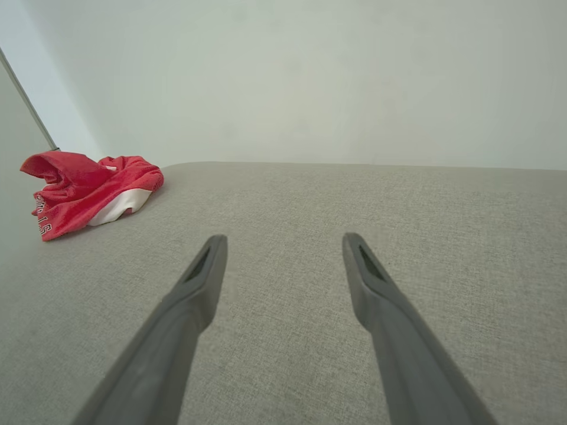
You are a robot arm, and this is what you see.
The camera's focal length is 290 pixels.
> What is the depth value of the spot at pixel (214,398) (m)? Round it.
0.17 metres.
> the camera and the garment near (90,191) less than 1 metre apart?
Yes.
> Depth-wise, the spot at pixel (429,50) or the spot at pixel (174,72): which comes first?
The spot at pixel (429,50).
> Depth estimate for the spot at pixel (442,94), please. Report lengths in m. Round it.
0.49 metres.
> What distance is the spot at pixel (505,175) from the camera at (m)? Round it.
0.30 metres.
